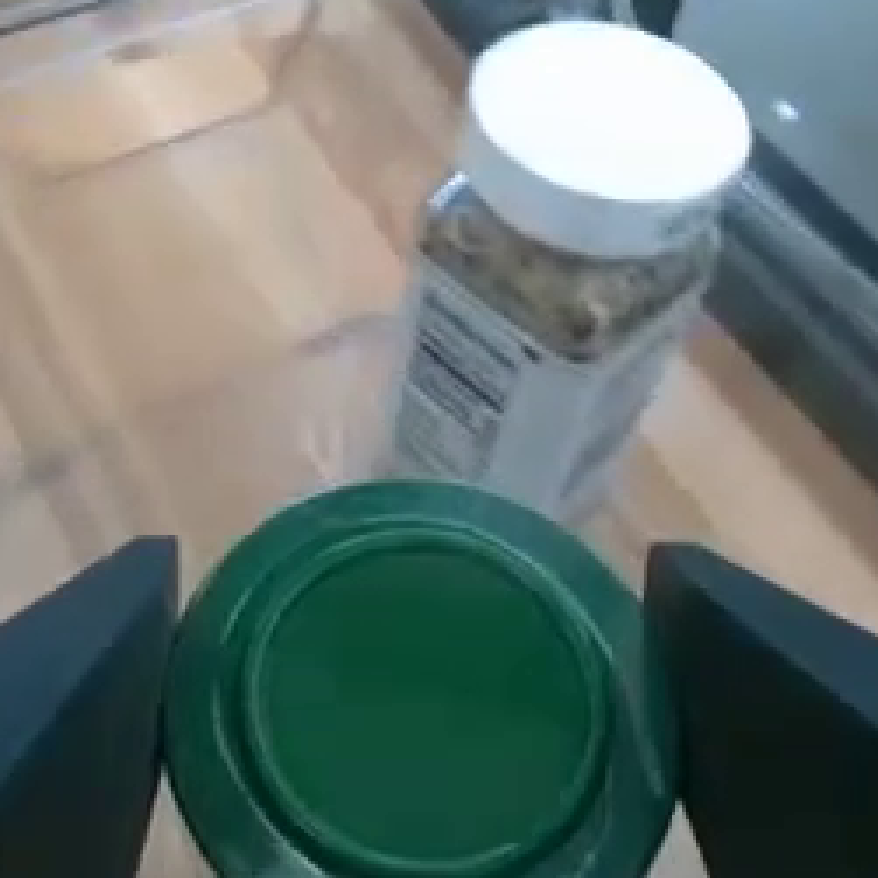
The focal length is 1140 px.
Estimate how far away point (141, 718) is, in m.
0.090
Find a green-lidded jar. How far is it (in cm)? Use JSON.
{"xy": [421, 694], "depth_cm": 9.3}
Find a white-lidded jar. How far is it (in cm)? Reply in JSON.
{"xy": [564, 260], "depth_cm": 17.2}
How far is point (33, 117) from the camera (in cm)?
33.9
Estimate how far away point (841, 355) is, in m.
0.282
